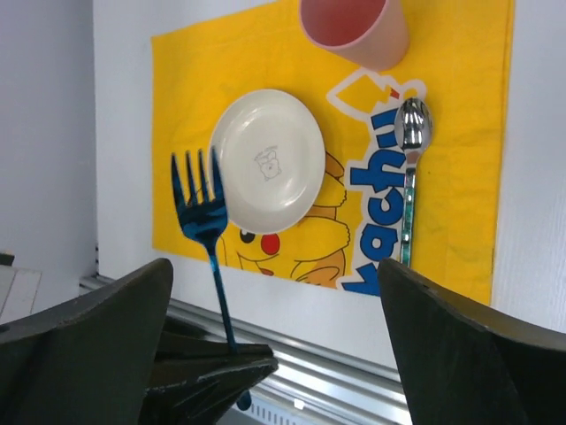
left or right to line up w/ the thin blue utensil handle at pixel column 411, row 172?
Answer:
right
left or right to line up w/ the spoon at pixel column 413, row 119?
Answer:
right
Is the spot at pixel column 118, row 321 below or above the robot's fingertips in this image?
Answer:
below
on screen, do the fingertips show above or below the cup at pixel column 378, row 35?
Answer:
below
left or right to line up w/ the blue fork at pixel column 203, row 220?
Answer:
left
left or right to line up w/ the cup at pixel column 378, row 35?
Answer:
right
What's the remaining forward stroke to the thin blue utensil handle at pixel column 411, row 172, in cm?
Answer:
21.2 cm
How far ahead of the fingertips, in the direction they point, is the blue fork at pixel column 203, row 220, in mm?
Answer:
68 mm
